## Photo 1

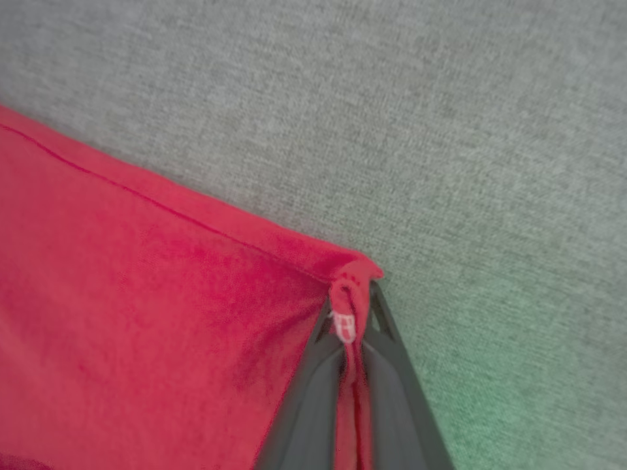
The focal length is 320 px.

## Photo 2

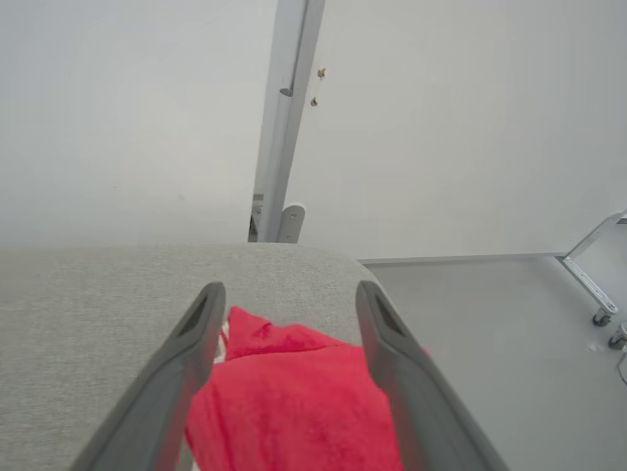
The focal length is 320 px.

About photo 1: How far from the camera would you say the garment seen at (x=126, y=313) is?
98 mm.
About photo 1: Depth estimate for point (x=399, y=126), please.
92 mm.
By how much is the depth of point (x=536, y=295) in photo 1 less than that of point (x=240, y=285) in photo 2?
240 mm.
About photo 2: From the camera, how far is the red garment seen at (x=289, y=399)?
206 mm.
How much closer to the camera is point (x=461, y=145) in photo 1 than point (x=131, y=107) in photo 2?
263 mm.
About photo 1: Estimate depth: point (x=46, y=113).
107 mm.
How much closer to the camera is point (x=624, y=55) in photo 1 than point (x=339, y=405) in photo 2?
135 mm.
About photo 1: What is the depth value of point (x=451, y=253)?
91 mm.
